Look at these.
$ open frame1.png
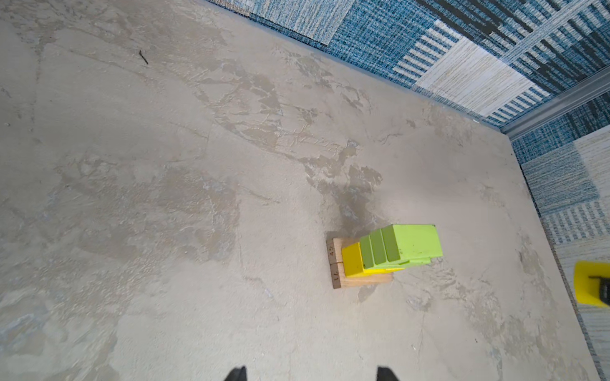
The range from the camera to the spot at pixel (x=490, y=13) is 45 centimeters.
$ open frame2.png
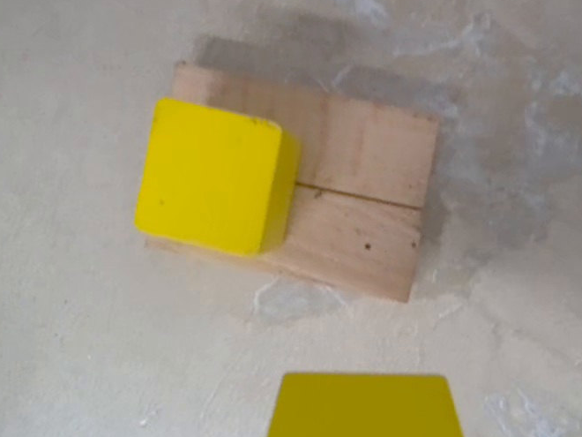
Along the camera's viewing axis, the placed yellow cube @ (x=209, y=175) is 14 centimeters out.
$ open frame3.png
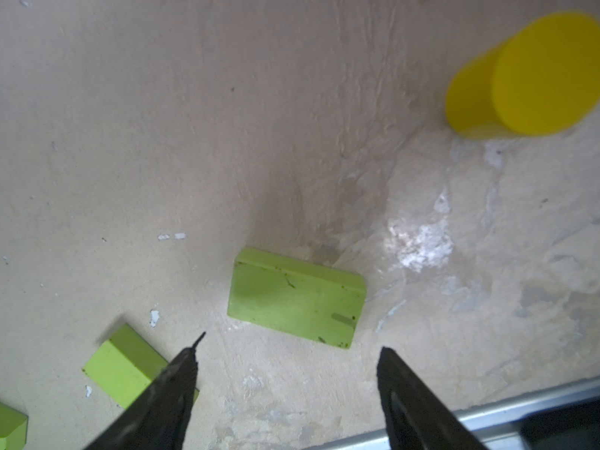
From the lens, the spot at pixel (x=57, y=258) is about 14 centimeters away.
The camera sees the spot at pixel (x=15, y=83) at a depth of 12 centimeters.
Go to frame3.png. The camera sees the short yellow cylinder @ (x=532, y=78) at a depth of 7 centimeters.
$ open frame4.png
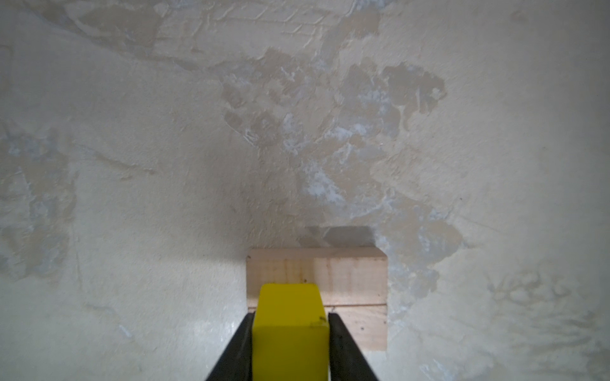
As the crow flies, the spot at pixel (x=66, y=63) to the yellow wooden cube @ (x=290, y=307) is 17 centimeters.
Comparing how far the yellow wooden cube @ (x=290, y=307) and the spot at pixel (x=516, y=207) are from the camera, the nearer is the yellow wooden cube @ (x=290, y=307).
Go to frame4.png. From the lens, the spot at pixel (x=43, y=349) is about 12 centimeters away.
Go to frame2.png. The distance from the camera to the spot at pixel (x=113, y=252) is 19 centimeters.
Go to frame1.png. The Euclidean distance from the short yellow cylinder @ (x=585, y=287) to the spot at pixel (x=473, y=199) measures 34 centimeters.
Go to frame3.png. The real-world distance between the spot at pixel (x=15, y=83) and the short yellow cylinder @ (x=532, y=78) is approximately 21 centimeters.
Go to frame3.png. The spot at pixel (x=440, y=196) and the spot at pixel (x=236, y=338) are 12 centimeters apart.
